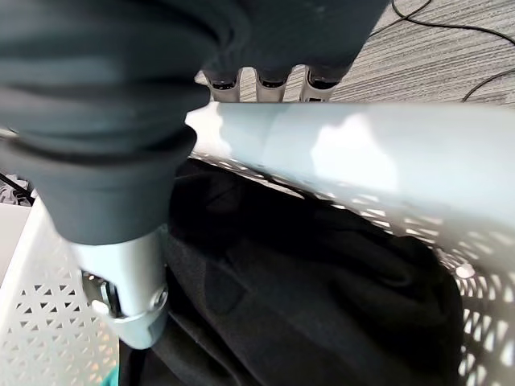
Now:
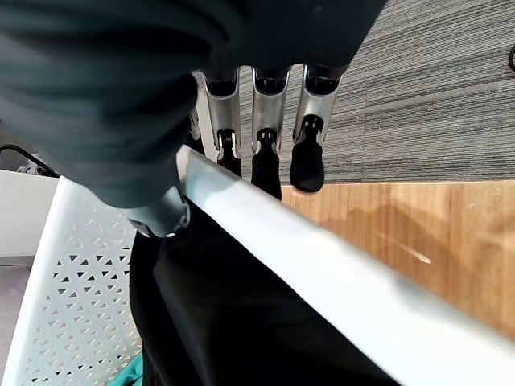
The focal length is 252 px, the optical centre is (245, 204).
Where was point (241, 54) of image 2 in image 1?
on the gripper
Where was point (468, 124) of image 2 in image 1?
hidden
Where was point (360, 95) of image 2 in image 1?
hidden
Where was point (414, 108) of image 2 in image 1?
hidden
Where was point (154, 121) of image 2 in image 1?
on the gripper
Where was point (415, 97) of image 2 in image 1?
hidden
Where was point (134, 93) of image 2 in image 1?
on the gripper
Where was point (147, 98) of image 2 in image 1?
on the gripper
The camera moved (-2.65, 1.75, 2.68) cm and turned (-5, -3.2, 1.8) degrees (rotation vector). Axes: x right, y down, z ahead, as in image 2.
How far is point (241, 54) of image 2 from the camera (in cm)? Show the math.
Same point in image 1: it moves with the camera, so can't triangulate
Depth by eye ≈ 6.7 cm
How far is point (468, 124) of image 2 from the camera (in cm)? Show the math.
Same point in image 1: hidden, so can't triangulate
Depth by eye ≈ 44.9 cm
